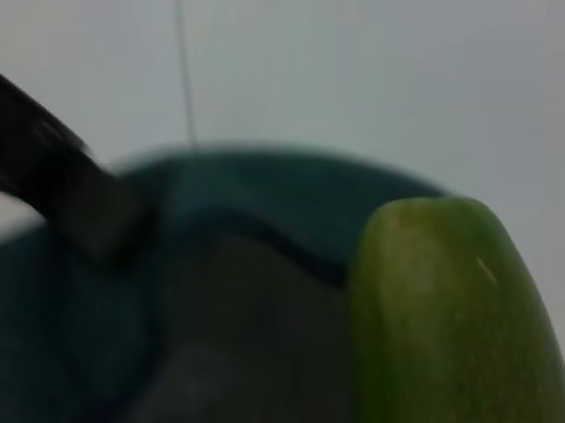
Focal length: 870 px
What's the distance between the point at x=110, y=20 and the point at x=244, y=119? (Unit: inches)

7.3 inches

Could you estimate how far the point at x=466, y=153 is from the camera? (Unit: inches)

17.0 inches

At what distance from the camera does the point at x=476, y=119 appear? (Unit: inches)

16.5 inches

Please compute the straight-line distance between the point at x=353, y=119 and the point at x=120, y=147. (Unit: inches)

11.6 inches

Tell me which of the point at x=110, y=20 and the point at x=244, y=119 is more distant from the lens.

the point at x=110, y=20

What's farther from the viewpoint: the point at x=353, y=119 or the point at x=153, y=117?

the point at x=153, y=117

